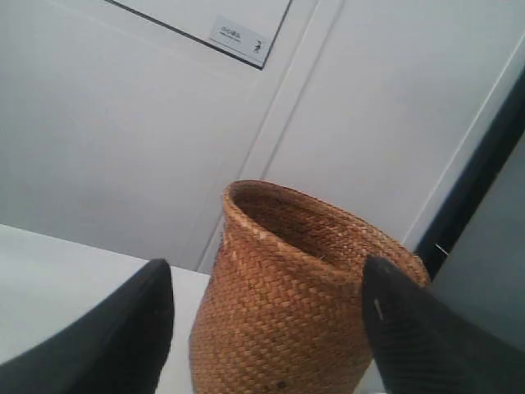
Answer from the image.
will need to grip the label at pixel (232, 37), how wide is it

62 mm

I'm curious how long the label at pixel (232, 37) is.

130 mm

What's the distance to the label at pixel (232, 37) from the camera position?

882 mm

